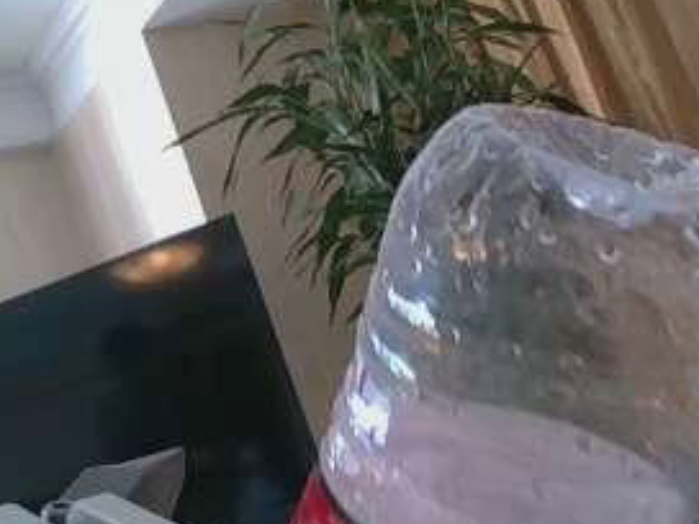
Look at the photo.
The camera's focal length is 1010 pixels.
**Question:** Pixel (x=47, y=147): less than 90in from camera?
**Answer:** No.

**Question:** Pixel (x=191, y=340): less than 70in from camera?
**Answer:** No.

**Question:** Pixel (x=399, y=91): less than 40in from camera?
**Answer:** No.

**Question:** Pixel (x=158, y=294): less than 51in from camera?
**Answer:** No.

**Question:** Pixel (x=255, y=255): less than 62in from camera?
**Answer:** No.

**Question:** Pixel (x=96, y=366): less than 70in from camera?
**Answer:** No.

